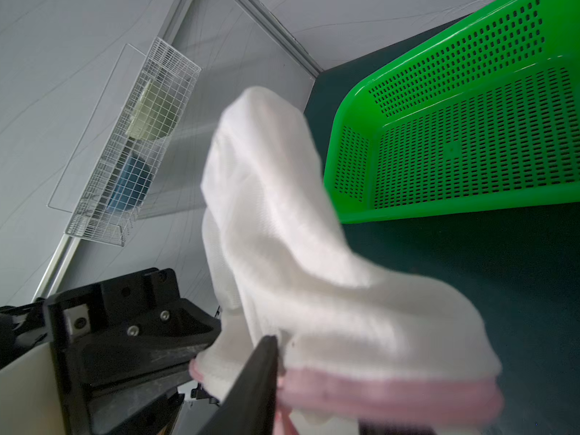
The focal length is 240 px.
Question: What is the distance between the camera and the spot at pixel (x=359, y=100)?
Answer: 46.5 cm

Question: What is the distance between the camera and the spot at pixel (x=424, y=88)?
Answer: 40.6 cm

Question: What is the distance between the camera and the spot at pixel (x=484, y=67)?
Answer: 34.5 cm

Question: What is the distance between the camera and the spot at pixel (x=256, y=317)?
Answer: 11.1 cm

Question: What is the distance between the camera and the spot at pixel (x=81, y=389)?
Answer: 13.5 cm

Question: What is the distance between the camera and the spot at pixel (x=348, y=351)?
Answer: 7.9 cm

